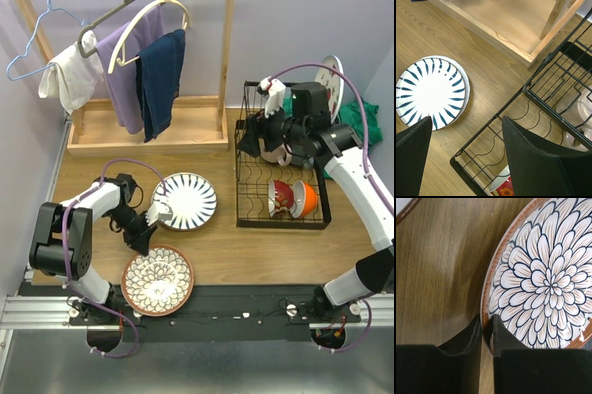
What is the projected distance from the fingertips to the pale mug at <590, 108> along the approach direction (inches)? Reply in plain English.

Something like 3.3 in.

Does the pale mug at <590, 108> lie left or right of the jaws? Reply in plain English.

For the pale mug at <590, 108>, it's right.

